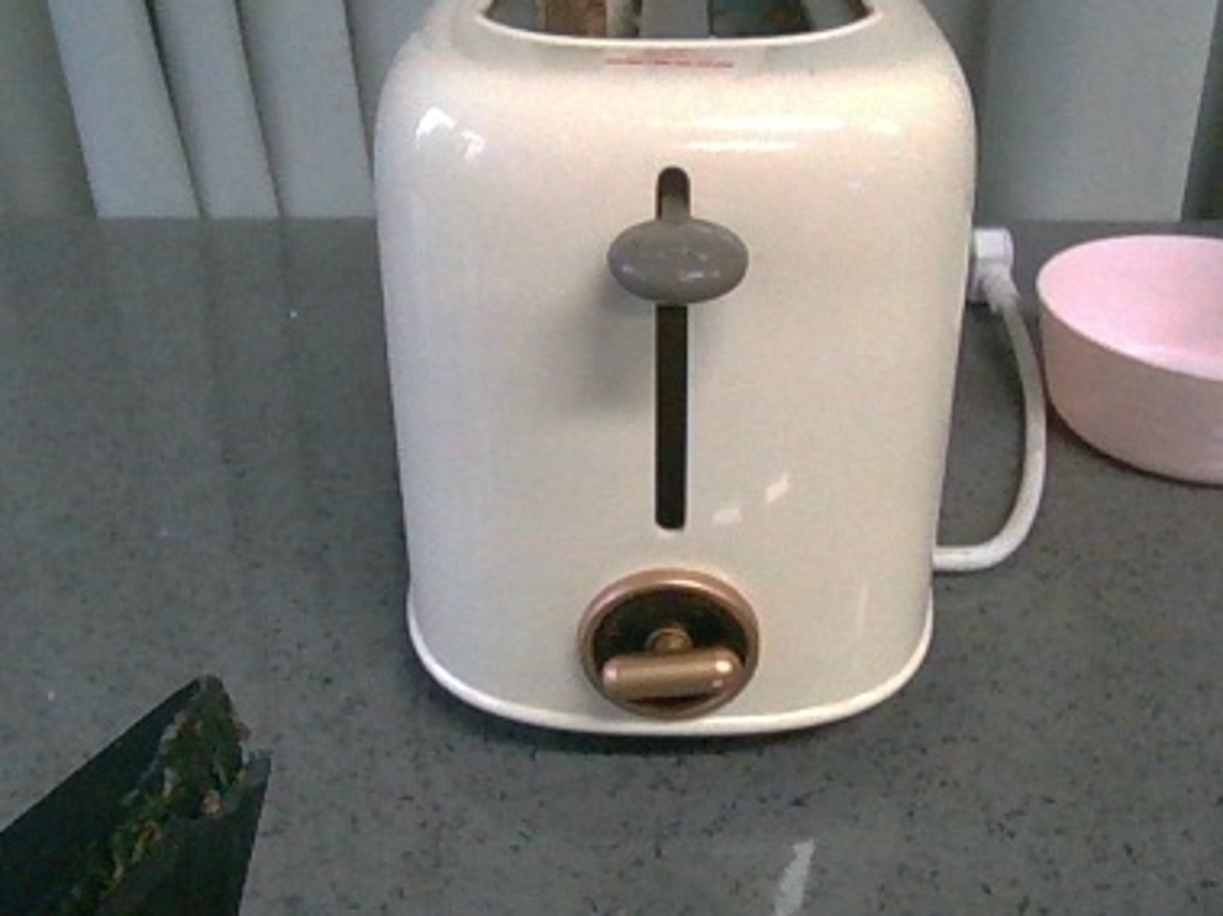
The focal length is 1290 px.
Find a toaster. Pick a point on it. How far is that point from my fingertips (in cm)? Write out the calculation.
Where the fingertips would meet: pixel (754, 697), depth ≈ 10.2 cm
Toaster: pixel (676, 246), depth ≈ 21.5 cm
Ahead = object depth - fingertip depth = 21.5 - 10.2 = 11.3 cm
Right of the fingertips ≈ -0.3 cm
Down from the fingertips ≈ -5.1 cm
Distance = √(ahead² + right² + down²) = √(11.3² + (-0.3)² + (-5.1)²) = 12.4 cm
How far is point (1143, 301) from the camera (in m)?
0.48
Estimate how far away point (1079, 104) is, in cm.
59.3
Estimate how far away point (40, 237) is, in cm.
59.4
